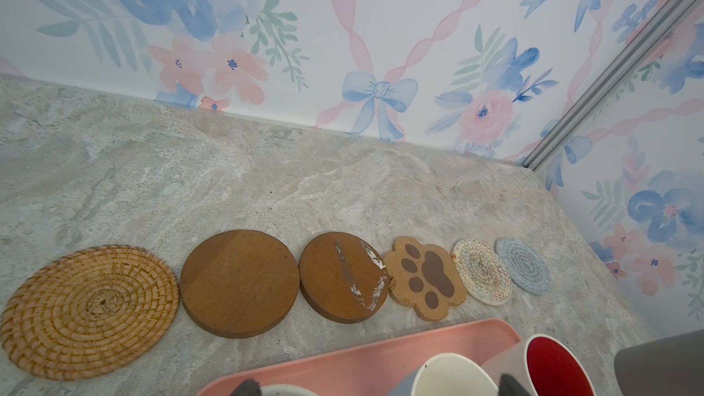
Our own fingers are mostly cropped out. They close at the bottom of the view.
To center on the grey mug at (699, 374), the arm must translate right.
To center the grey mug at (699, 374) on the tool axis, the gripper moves 298 mm right and 150 mm down.
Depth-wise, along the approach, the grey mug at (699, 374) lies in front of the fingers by 120 mm.
